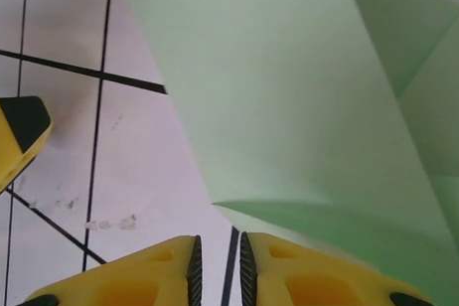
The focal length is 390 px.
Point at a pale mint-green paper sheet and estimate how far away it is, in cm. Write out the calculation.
Position in the image: (283, 92)
Edge pixels: (253, 218), (437, 0)
Apparent size = sqrt((437 - 253)^2 + (218 - 0)^2) = 285 px
Real size: about 9.2 cm
Distance = focal length * real size / apparent size = 390 * 9.2 / 285 = 12.6 cm
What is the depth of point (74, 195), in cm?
23.1
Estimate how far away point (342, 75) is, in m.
0.116
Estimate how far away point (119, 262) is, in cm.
7.5
